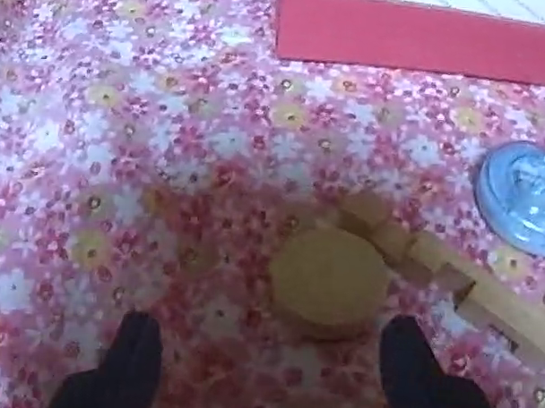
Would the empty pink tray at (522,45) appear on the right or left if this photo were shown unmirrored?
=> right
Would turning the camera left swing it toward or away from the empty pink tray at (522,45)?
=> away from
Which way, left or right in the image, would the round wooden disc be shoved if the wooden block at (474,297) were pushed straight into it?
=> left
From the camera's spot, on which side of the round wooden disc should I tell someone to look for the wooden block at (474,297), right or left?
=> right
